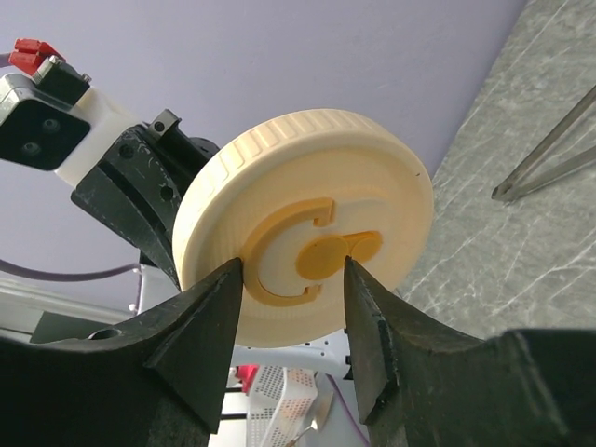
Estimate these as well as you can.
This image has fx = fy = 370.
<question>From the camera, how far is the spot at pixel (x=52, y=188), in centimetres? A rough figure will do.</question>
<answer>about 69 cm</answer>
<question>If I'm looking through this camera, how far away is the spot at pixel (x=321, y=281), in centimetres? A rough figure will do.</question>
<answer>about 17 cm</answer>
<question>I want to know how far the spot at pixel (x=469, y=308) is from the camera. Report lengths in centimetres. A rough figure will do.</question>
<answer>about 56 cm</answer>
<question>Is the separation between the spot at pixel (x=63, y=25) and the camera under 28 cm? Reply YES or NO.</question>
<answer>NO</answer>
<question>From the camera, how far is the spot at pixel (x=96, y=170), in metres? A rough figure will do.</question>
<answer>about 0.20 m</answer>
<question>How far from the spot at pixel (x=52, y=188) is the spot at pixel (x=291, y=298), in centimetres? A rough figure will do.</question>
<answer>about 72 cm</answer>
